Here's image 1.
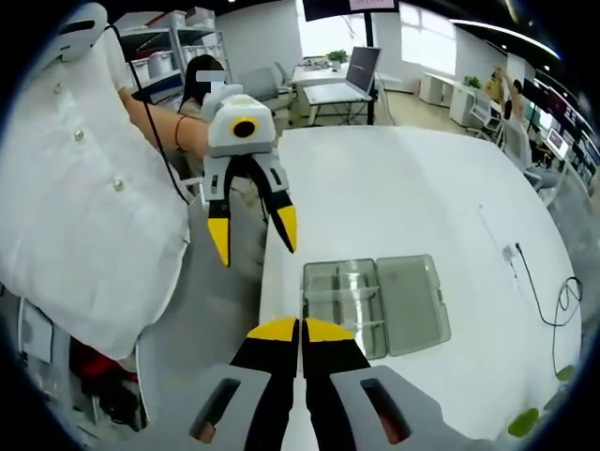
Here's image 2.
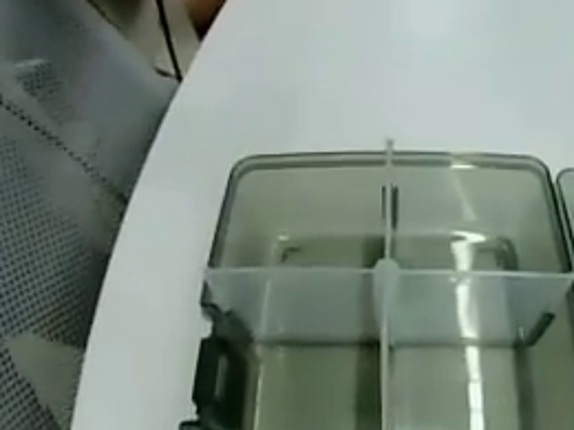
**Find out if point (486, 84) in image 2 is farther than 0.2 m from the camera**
yep

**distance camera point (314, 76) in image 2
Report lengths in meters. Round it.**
0.29 m

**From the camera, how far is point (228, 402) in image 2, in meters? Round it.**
0.14 m

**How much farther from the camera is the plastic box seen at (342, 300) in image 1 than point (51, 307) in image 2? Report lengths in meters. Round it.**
0.10 m

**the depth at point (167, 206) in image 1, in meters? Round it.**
0.23 m

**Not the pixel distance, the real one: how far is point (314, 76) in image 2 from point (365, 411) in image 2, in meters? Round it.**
0.21 m

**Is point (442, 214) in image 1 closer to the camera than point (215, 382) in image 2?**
nope

